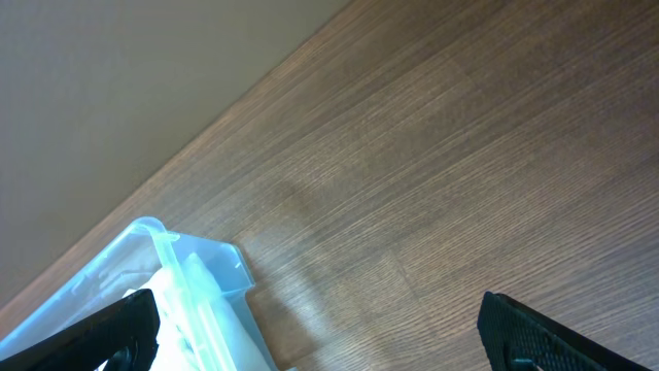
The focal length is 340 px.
What direction, left or right, puts the gripper in line with the container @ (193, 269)?
Left.

Tell me whether the jaws would still fall short of the container once pushed 8 centimeters along their axis. True or false?
true

